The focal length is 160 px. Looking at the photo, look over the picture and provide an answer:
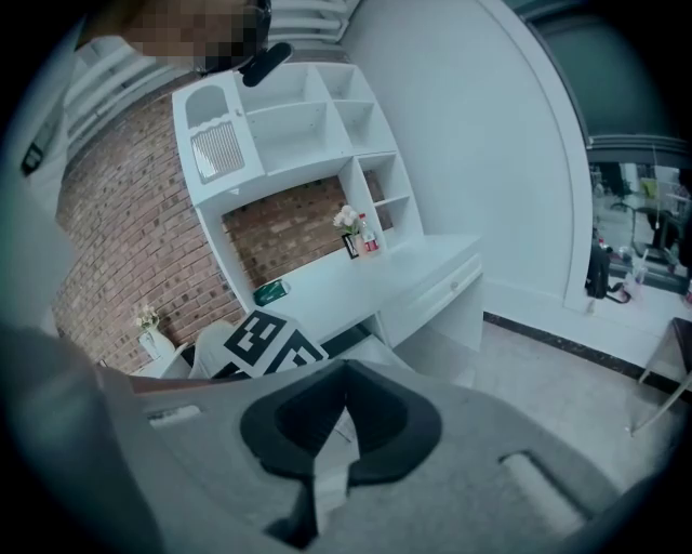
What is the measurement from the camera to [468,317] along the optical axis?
81.4cm

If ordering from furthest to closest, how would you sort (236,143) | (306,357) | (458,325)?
(458,325)
(236,143)
(306,357)

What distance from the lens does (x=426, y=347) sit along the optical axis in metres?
1.069

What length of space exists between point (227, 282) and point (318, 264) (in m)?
0.547

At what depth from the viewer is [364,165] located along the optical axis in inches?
32.35

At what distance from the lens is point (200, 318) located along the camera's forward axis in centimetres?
76.9

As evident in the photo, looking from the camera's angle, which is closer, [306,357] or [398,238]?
[306,357]

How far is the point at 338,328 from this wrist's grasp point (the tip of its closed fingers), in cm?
28.3

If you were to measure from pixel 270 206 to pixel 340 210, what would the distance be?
0.430m

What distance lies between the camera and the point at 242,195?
615 mm

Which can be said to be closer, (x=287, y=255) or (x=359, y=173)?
(x=359, y=173)

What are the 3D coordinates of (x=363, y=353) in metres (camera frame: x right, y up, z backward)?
(0.053, -0.244, -0.475)

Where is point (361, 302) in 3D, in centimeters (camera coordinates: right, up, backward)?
(4.2, -7.9, -46.0)

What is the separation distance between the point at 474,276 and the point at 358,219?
2.017 ft

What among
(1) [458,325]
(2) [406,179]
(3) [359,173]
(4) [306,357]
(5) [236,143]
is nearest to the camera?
(4) [306,357]

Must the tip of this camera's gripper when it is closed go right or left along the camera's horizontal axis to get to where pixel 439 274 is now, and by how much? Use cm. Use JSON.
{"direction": "right", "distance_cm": 31.4}

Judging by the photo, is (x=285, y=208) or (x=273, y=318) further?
(x=285, y=208)

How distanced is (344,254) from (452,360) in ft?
3.251

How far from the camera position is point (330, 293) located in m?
0.605

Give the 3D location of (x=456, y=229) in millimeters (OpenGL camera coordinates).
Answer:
(745, 304, -962)

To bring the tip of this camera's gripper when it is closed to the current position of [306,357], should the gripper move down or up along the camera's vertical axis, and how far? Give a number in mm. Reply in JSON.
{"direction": "down", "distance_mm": 32}

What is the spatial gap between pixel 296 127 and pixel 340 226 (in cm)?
63.4

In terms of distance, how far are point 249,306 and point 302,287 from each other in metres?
0.270

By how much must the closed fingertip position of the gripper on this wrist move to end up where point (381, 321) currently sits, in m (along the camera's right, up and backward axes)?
(0.102, -0.077, -0.329)

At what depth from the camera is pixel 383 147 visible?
29.33 inches

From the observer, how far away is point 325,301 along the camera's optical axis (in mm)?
556

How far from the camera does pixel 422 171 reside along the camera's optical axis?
3.188 ft
